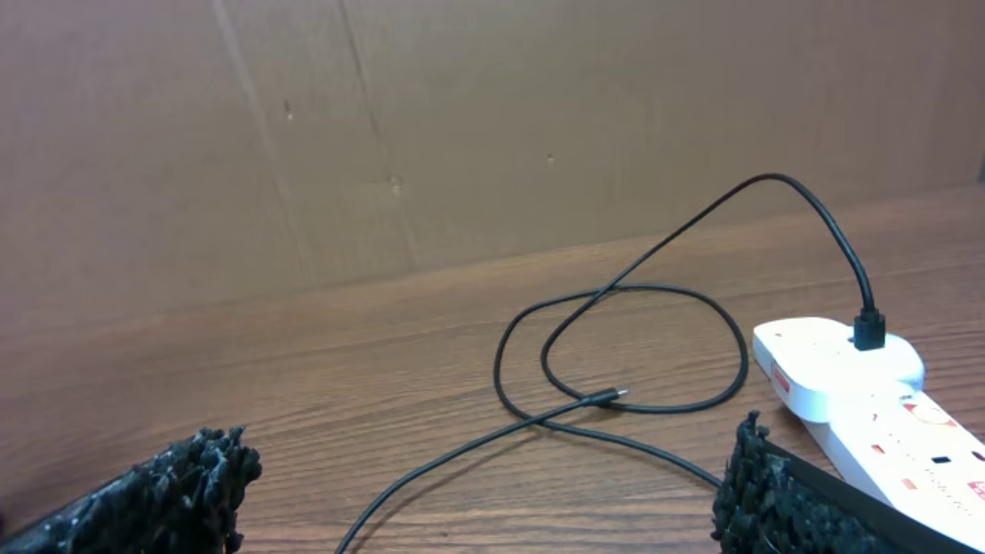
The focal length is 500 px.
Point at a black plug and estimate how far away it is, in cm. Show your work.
Location: (870, 320)
Edge pixels: (869, 310), (869, 350)
Apparent span = 350 - 310 = 40 px
True span ≈ 2.3 cm
Distance = focal length × true span / apparent span = 500 × 2.3 / 40 = 28.8 cm
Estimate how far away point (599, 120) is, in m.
0.565
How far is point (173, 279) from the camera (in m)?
0.698
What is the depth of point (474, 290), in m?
0.577
